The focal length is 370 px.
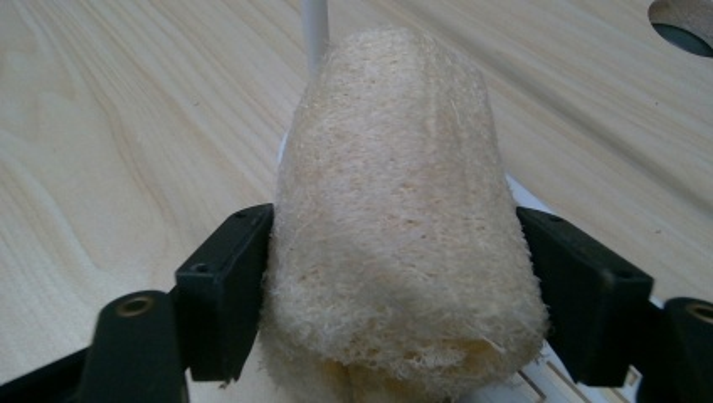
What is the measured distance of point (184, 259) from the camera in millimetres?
132

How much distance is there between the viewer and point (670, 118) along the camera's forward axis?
0.535ft

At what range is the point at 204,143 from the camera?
0.506ft

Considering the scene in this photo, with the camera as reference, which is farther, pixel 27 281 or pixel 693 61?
pixel 693 61

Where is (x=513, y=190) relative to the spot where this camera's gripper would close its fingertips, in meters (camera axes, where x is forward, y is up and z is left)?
(0.033, 0.011, -0.054)

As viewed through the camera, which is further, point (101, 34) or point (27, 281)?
point (101, 34)

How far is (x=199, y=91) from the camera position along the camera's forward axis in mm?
167

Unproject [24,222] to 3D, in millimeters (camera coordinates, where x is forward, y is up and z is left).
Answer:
(138, -8, 126)

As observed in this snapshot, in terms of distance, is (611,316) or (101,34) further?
(101,34)

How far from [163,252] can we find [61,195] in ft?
0.169

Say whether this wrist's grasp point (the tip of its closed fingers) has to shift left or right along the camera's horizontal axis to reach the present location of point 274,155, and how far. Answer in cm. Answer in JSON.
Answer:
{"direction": "left", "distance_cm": 4.2}

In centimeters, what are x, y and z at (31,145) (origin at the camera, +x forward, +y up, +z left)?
(15.3, 2.4, 13.7)

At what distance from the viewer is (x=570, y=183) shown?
0.147 m

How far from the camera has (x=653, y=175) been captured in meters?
0.150

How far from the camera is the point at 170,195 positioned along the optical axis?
143 millimetres

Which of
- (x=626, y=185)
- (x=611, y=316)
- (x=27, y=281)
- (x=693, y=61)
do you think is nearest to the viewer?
(x=611, y=316)

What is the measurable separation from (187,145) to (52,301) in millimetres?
73

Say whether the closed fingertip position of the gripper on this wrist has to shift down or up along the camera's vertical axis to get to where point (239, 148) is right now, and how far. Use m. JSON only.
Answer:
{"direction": "up", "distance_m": 0.029}

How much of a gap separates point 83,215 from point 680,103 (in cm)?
26.0

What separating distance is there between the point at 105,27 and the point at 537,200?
222 millimetres

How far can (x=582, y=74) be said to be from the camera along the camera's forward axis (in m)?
0.174

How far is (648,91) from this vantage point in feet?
0.558

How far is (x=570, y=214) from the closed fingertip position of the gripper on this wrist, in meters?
0.080

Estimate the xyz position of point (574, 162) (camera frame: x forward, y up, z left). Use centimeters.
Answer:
(15.2, 1.6, -9.1)

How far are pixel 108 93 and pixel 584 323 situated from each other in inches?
7.79

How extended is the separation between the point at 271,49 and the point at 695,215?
19.5 centimetres

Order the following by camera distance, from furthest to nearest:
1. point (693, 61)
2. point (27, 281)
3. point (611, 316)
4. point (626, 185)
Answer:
point (693, 61)
point (626, 185)
point (27, 281)
point (611, 316)
